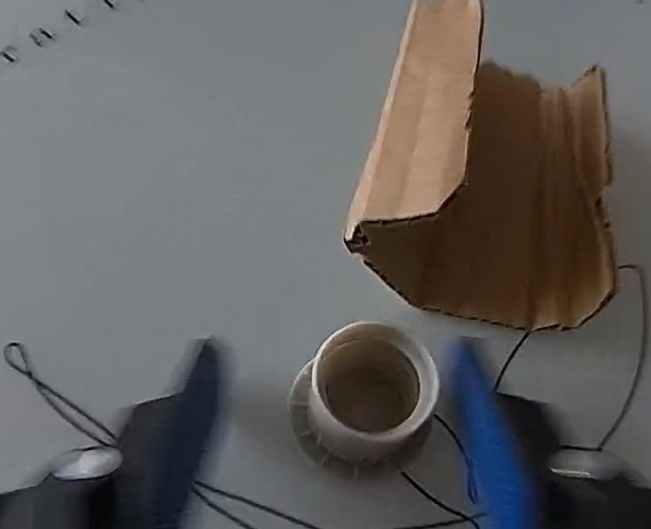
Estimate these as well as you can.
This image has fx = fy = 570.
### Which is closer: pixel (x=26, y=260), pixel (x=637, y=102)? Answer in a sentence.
Between pixel (x=26, y=260) and pixel (x=637, y=102), the one closer to the camera is pixel (x=26, y=260).

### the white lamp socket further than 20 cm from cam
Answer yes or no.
no

